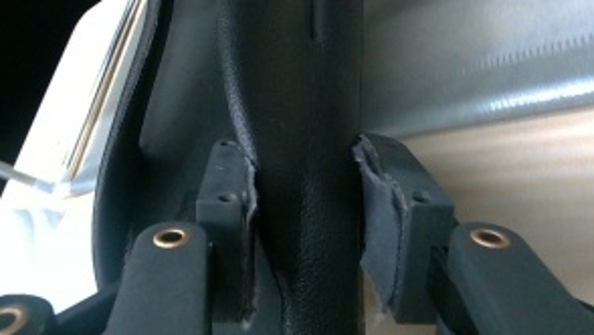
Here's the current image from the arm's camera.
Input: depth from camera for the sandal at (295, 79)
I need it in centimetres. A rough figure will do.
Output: The sandal at (295, 79) appears at a camera distance of 9 cm.
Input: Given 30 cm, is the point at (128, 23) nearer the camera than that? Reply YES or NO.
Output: NO
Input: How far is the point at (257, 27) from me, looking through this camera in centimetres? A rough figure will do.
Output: From the viewpoint of this photo, the point at (257, 27) is 9 cm away.
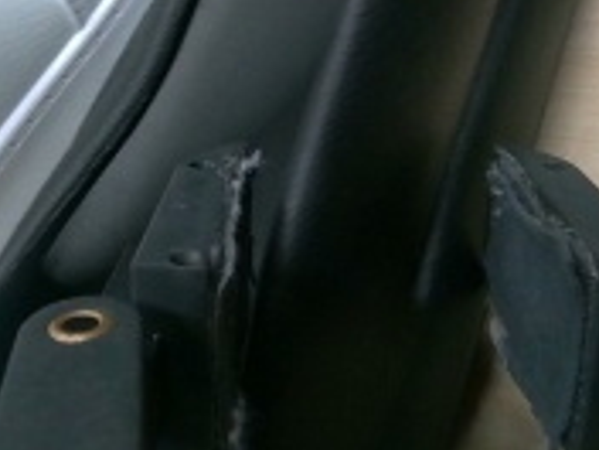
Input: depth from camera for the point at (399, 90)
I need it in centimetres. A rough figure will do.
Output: The point at (399, 90) appears at a camera distance of 10 cm.
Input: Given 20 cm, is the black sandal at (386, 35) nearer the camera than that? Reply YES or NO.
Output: YES
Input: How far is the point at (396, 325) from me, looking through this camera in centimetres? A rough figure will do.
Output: From the viewpoint of this photo, the point at (396, 325) is 11 cm away.
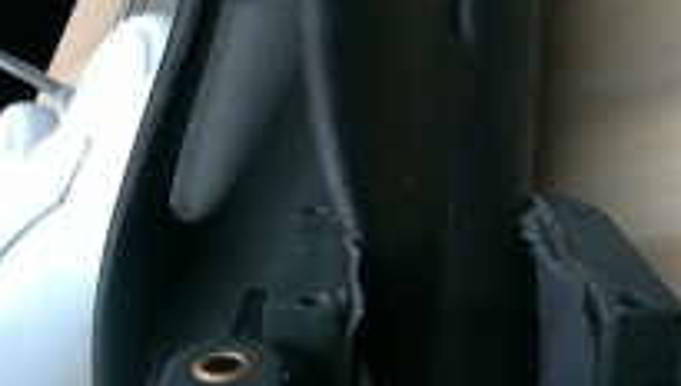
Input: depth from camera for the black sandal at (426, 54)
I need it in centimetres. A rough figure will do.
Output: The black sandal at (426, 54) appears at a camera distance of 9 cm.
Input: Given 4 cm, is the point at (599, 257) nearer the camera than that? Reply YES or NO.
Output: NO
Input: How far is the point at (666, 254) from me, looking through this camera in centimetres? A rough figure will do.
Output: From the viewpoint of this photo, the point at (666, 254) is 14 cm away.
